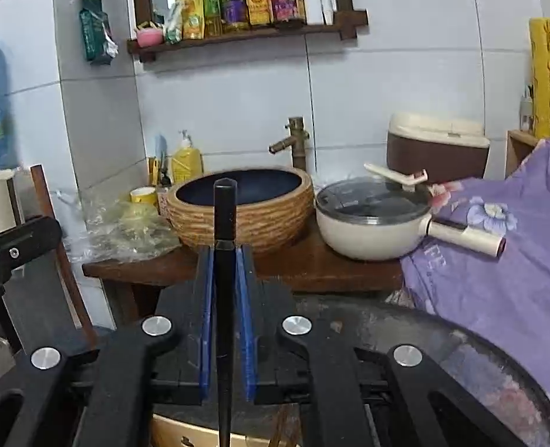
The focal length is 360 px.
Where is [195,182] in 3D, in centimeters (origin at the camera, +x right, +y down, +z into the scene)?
(-23.5, -12.0, 104.1)

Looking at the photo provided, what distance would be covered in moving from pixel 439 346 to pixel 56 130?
98.4cm

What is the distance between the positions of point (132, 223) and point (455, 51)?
3.629 ft

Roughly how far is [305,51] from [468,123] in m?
0.540

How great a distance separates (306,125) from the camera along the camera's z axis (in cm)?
111.8

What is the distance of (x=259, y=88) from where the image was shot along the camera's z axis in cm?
108.6

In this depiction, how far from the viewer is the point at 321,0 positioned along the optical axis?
2.931 feet

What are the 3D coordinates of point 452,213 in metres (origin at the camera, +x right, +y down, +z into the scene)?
(0.401, -0.008, 0.747)

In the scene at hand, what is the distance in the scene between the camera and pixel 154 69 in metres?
1.095

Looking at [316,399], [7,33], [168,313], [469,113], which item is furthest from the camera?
[469,113]

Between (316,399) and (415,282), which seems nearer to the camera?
(316,399)

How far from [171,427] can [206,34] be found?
3.336 feet

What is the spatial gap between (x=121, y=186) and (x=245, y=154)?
0.419m

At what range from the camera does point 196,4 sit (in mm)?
916

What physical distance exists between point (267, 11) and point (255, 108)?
1.045 feet

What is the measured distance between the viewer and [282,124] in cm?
112.4

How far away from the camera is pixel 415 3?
919 millimetres

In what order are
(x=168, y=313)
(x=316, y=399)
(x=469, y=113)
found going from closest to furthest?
1. (x=316, y=399)
2. (x=168, y=313)
3. (x=469, y=113)

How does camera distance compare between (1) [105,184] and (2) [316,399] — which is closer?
(2) [316,399]

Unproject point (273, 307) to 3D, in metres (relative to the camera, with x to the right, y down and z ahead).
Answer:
(0.000, 0.023, 0.096)

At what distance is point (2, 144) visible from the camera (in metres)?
0.764

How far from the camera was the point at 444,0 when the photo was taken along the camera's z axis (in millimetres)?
899

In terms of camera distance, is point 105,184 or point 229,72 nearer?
point 105,184
